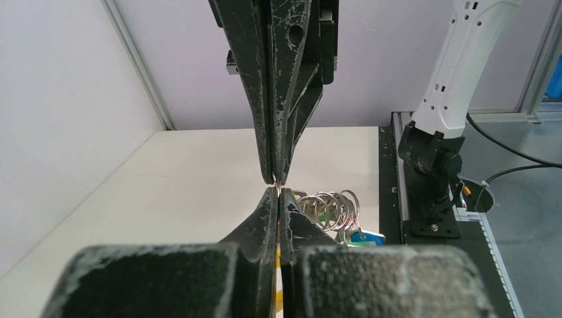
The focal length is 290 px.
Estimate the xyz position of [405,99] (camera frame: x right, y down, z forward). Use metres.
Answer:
(0.319, -0.163, 0.746)

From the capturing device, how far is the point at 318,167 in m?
0.654

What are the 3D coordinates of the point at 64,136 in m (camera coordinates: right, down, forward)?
(-0.512, -0.057, 0.662)

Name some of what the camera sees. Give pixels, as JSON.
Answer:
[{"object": "silver rings", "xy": [329, 209]}]

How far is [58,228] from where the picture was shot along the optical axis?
2.092 ft

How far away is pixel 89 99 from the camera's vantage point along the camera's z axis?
716mm

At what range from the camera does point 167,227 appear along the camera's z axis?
58.4 cm

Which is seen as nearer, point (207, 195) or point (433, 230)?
point (433, 230)

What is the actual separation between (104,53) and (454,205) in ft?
2.944

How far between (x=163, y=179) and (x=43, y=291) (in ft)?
1.024

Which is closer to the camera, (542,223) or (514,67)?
(542,223)

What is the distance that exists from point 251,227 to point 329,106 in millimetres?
751

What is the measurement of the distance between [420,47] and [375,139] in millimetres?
236

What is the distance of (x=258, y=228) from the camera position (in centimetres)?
9.1

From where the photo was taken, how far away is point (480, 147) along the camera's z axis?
0.605m

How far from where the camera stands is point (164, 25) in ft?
2.545

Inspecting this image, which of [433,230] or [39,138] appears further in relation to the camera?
[39,138]

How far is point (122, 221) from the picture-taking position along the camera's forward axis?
62.2 cm
